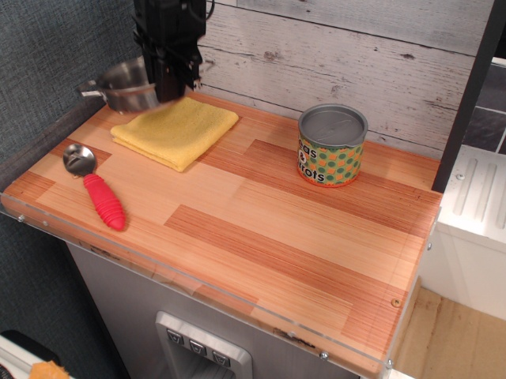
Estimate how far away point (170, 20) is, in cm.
40.4
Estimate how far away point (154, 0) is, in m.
0.39
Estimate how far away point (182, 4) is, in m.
0.40
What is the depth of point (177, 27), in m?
0.41
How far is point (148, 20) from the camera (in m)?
0.42
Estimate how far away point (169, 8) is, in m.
0.40
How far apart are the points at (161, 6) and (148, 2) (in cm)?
2.0
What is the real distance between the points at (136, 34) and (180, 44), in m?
0.07
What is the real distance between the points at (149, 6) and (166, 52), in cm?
4.7
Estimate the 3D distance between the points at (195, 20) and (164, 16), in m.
0.03
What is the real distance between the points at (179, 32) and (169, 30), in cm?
1.2
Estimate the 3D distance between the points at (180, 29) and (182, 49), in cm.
1.8
